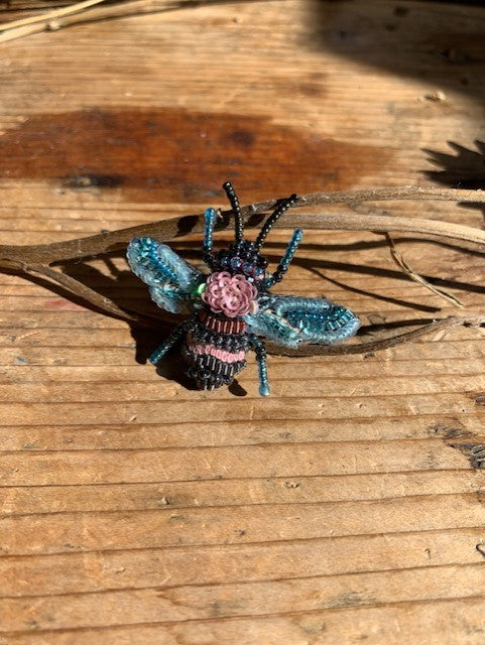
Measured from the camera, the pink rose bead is 256 millimetres away.
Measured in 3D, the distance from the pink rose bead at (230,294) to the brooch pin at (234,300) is 2 millimetres.
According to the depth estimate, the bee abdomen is 259 millimetres from the camera.
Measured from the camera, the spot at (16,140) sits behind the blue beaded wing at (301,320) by 66 millimetres.
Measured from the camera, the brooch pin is 256 millimetres away.
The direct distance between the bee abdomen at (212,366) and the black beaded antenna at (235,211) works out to 39 millimetres.
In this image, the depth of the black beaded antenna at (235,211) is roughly 259 millimetres.
